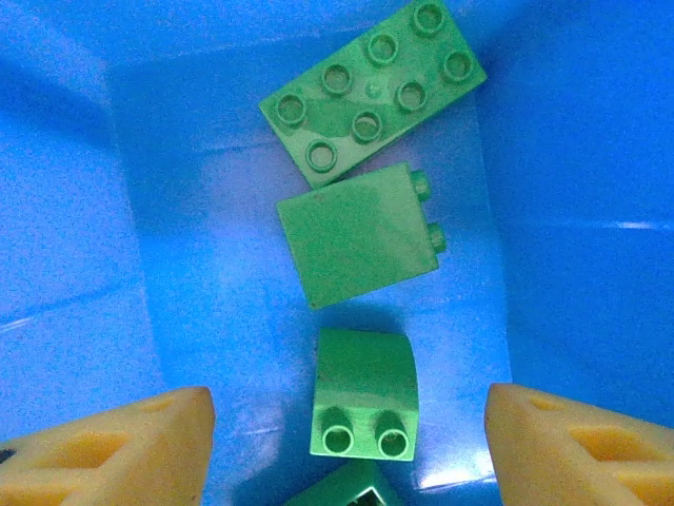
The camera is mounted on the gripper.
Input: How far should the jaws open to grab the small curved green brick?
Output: Just about 31 millimeters.
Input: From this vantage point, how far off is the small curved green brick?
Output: Approximately 131 millimeters.
